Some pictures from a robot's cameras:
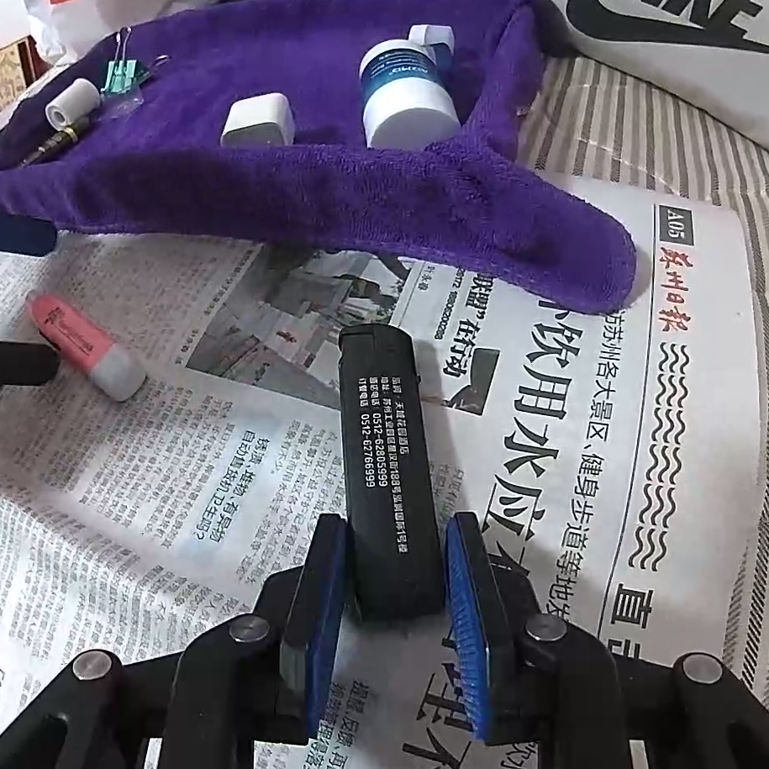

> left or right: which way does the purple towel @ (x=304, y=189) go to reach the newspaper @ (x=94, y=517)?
Left.
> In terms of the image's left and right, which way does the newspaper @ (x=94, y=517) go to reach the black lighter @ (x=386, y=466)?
Right.
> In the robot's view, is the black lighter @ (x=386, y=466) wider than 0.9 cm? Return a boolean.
True
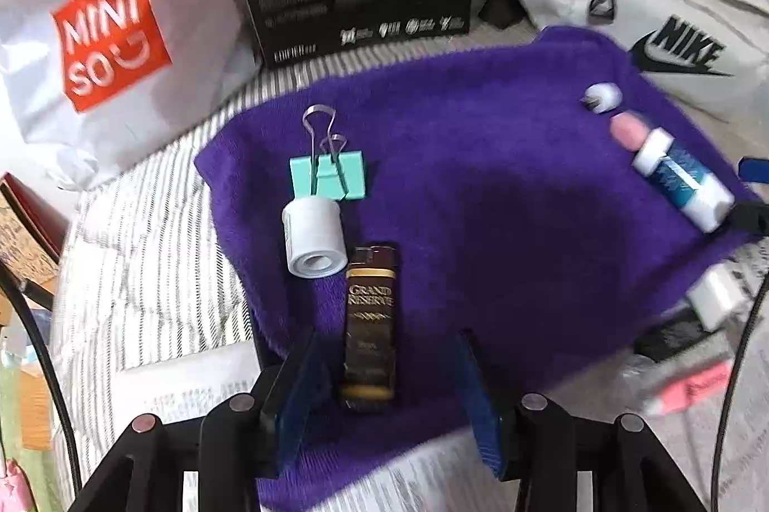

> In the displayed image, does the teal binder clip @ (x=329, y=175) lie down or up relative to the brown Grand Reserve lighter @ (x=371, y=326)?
Up.
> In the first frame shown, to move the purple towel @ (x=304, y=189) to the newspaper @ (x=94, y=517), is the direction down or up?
Down.
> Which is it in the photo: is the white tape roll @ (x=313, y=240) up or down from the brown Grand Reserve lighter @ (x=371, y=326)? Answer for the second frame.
Up.
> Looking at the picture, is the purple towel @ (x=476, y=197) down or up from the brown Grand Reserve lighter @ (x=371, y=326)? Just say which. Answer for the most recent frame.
Up.
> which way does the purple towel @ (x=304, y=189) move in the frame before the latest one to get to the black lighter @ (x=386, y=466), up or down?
Down.
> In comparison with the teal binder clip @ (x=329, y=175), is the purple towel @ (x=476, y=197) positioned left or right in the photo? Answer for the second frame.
Right.
